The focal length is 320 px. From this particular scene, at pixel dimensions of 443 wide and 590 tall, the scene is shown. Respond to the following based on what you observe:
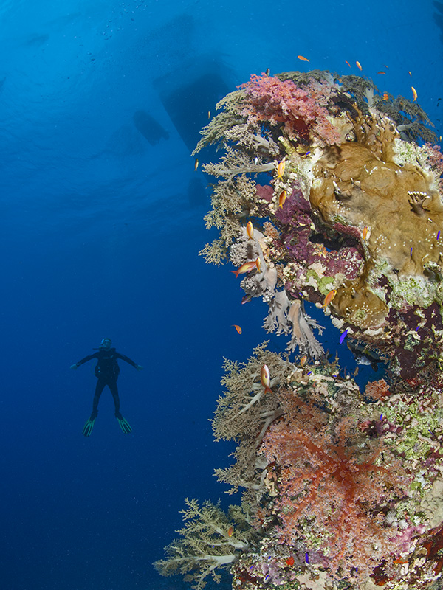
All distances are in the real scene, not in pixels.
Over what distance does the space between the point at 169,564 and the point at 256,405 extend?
124 inches

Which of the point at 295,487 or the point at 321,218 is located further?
the point at 321,218

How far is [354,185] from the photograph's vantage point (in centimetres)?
400

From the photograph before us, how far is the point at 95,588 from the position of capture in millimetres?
18000

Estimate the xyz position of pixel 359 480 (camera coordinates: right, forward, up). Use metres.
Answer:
(1.36, 3.13, -1.83)

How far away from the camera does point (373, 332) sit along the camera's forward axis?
4.12 metres

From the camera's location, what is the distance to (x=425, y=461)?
135 inches

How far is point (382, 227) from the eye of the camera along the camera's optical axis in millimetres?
3891

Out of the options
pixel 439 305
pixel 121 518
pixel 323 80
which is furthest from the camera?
pixel 121 518

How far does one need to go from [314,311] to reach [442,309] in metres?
25.0

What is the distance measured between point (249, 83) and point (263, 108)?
1.43 ft

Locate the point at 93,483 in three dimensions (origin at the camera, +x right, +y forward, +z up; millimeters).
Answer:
(-13723, 34000, -20209)

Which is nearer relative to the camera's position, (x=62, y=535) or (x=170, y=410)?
(x=62, y=535)

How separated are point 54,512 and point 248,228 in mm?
35246

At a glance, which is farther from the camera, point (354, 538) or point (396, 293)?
point (396, 293)

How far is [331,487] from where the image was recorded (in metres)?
3.12

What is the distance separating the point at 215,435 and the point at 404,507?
2.59 metres

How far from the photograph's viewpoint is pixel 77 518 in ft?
89.3

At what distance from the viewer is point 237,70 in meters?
19.0

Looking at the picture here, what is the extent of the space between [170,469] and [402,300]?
108ft

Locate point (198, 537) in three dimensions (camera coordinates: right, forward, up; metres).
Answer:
(-0.38, 5.38, -4.11)

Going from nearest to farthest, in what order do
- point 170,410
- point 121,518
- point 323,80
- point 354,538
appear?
1. point 354,538
2. point 323,80
3. point 121,518
4. point 170,410

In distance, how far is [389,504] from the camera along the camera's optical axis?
327 cm
